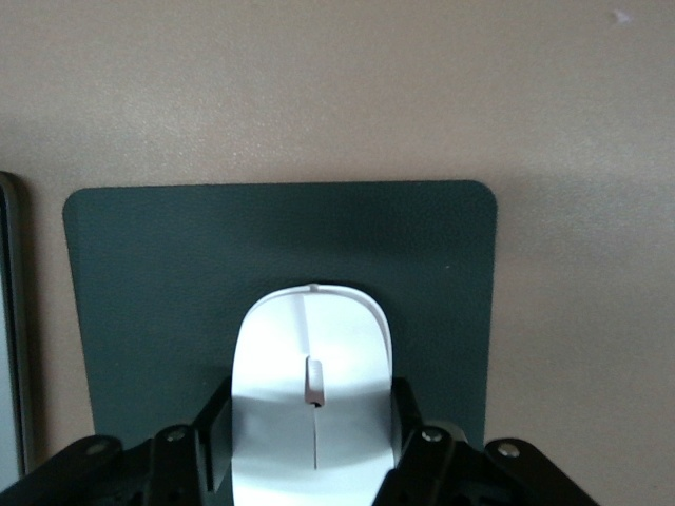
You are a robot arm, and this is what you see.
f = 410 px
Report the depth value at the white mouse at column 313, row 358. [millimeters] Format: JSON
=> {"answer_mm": 143}
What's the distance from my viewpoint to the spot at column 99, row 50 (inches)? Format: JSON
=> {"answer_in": 5.6}
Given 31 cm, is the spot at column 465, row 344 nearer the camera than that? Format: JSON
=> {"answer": true}
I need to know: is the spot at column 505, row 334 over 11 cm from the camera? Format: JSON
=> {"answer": true}
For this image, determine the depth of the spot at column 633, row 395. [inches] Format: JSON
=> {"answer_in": 6.7}
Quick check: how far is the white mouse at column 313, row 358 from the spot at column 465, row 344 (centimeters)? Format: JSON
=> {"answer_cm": 6.3}
